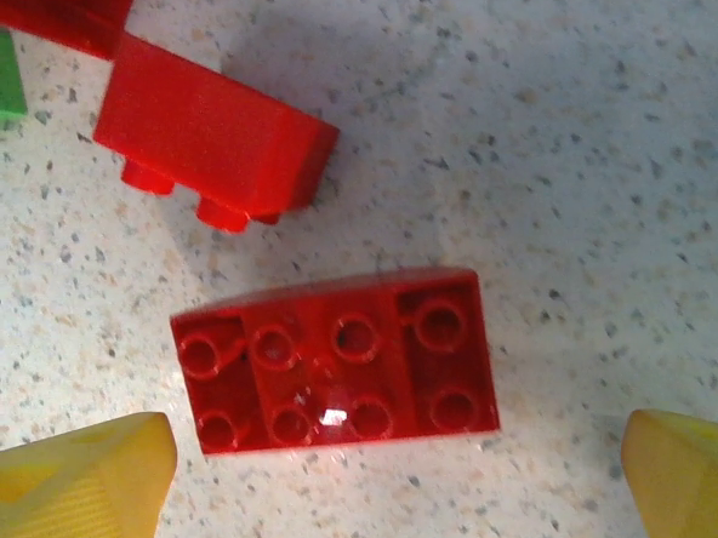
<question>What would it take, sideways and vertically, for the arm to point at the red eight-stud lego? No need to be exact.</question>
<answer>12mm to the left / 15mm up</answer>
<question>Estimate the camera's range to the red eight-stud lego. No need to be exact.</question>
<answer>about 91mm</answer>
